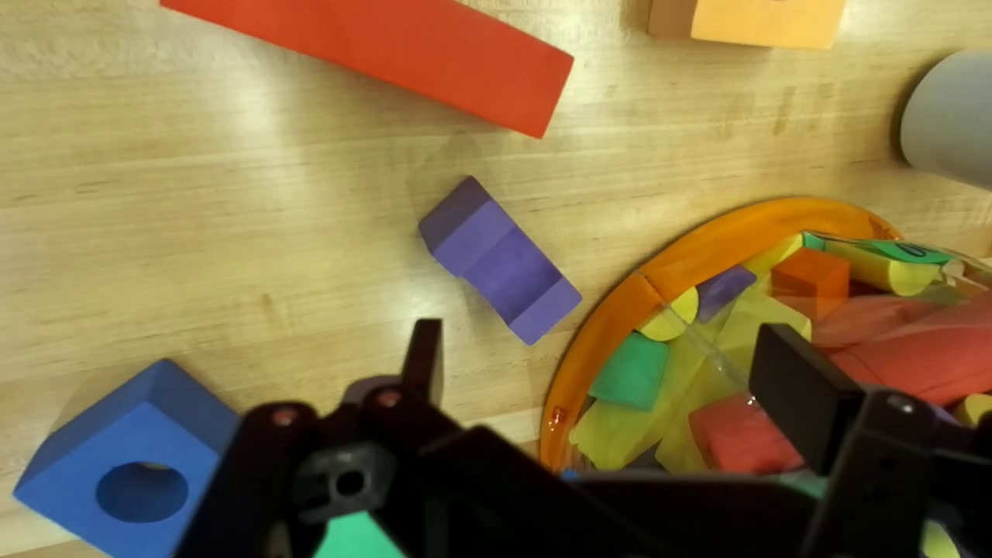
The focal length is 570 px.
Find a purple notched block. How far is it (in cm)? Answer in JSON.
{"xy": [477, 241], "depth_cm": 25.7}
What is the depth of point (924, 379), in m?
0.238
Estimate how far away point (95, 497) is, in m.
0.263
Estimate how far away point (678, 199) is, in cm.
32.6
